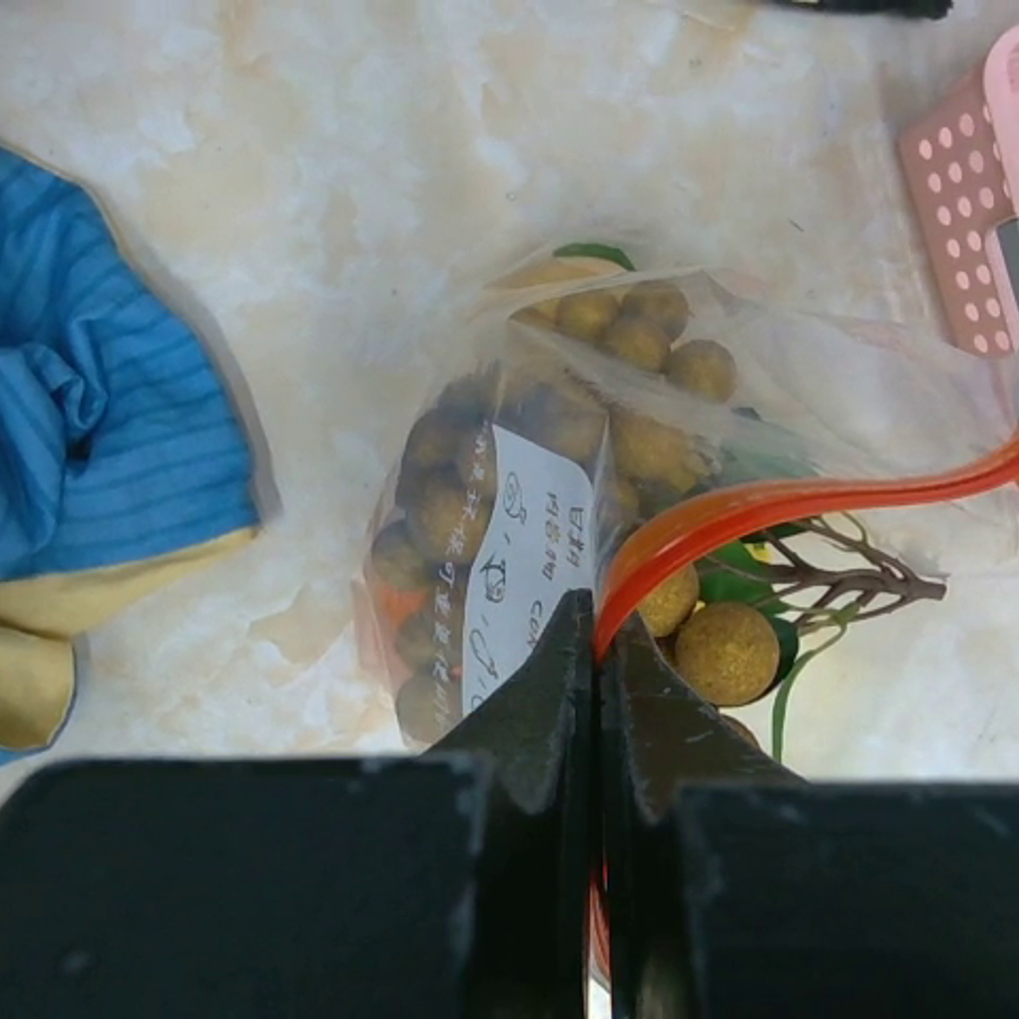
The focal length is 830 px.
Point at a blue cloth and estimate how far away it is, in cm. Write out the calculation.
Position in the image: (73, 434)
Opposite edges: (81, 190), (81, 567)
Apparent size = 567 - 190 = 377 px
Actual size ~ 14.1 cm
Depth = focal length * actual size / apparent size = 830 * 14.1 / 377 = 31.0 cm
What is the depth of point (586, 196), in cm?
35.3
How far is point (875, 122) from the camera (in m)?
0.375
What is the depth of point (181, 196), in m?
0.322
